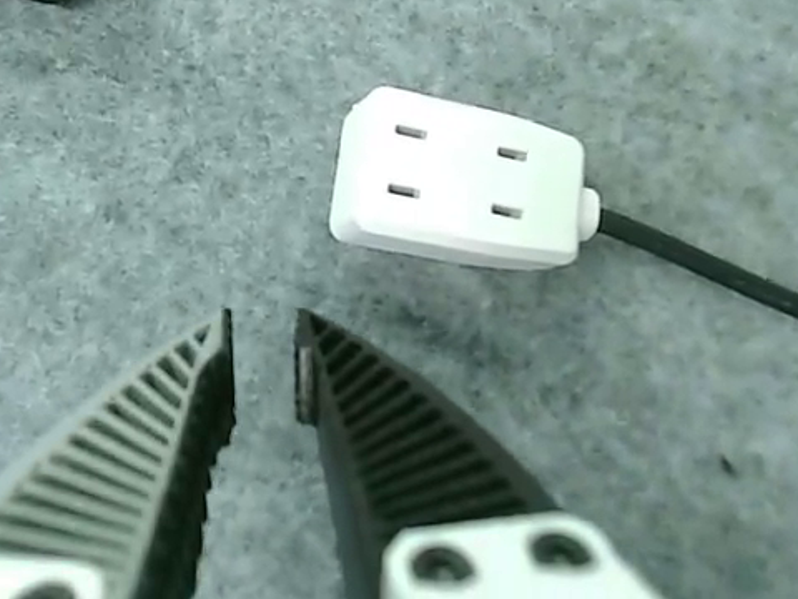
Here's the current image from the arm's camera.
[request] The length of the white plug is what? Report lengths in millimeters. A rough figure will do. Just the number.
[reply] 57
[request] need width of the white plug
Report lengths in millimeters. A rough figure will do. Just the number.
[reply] 32
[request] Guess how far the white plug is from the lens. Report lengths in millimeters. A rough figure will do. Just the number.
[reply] 147
